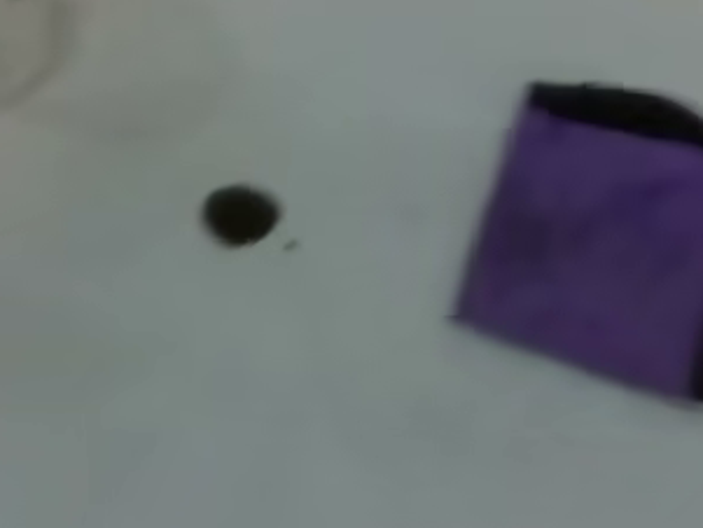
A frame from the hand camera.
From a fixed spot the same distance from both, which of the rag or the stain would need more zoom to fill the frame? the stain
From which side of the photo should a sideways-moving cover start so that the stain stays visible longer than the rag, left or right? right
Looking from the camera, should the label 'the stain is on the left of the rag' be rejected? no
If a lid made to fit the rag were put over the stain, would it be too small? no
